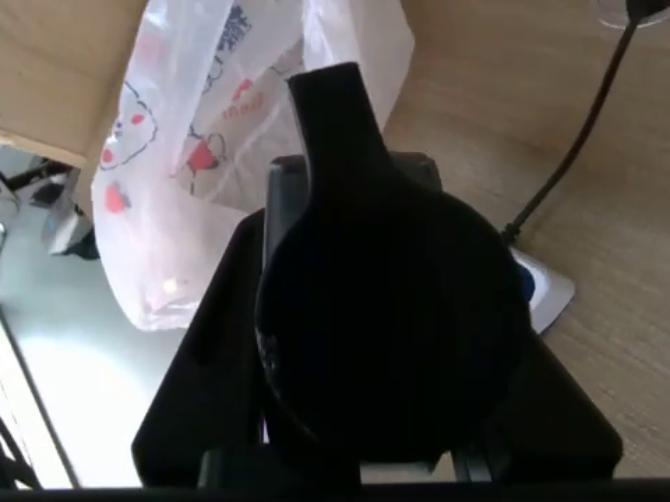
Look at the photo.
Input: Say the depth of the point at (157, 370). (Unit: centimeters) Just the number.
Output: 164.2
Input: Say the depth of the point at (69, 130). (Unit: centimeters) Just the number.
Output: 62.3
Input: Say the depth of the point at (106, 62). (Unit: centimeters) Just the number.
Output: 60.5
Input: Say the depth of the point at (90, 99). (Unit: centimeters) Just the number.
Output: 61.8
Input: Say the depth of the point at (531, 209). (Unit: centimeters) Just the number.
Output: 28.3
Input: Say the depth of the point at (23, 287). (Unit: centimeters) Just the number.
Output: 240.7
